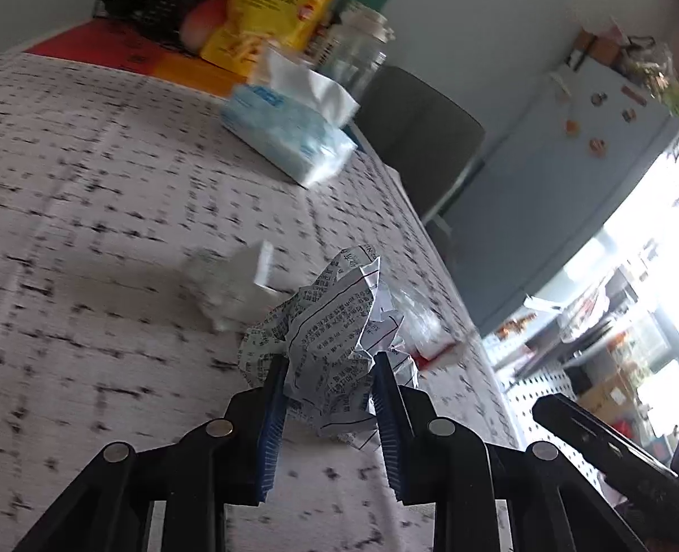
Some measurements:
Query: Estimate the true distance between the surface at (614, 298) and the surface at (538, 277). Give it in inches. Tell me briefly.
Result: As the crow flies, the surface at (614, 298) to the surface at (538, 277) is 35.7 inches.
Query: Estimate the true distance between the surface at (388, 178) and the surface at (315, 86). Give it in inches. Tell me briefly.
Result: As the crow flies, the surface at (388, 178) to the surface at (315, 86) is 9.5 inches.
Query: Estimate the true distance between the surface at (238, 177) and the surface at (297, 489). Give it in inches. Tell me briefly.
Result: As the crow flies, the surface at (238, 177) to the surface at (297, 489) is 10.8 inches.
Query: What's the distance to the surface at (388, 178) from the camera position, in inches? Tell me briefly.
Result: Looking through the camera, the surface at (388, 178) is about 21.8 inches away.
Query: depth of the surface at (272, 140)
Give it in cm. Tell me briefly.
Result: From the viewpoint of this photo, the surface at (272, 140) is 35.2 centimeters away.
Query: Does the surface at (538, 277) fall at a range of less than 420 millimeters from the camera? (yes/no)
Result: no
